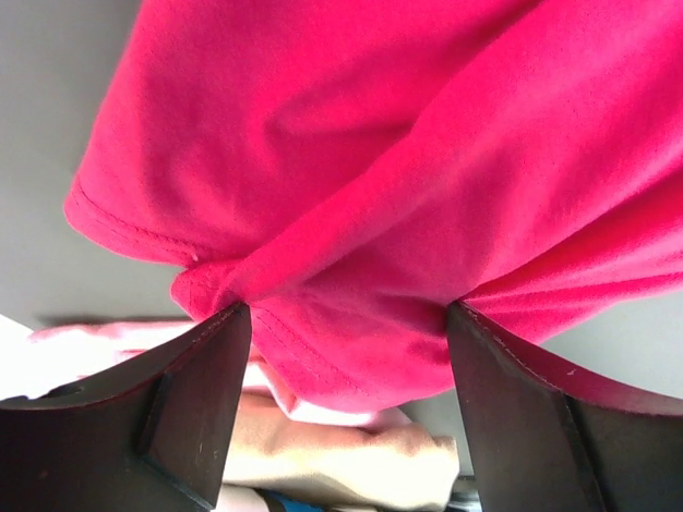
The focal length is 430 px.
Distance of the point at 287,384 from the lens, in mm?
166 millimeters
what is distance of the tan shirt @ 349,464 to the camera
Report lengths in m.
0.182 meters
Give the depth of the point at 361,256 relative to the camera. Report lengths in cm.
12.8 centimeters
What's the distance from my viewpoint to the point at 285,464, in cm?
18.4 centimeters
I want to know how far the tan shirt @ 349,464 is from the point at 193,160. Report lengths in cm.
14.0 centimeters
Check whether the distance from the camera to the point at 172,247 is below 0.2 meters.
Yes
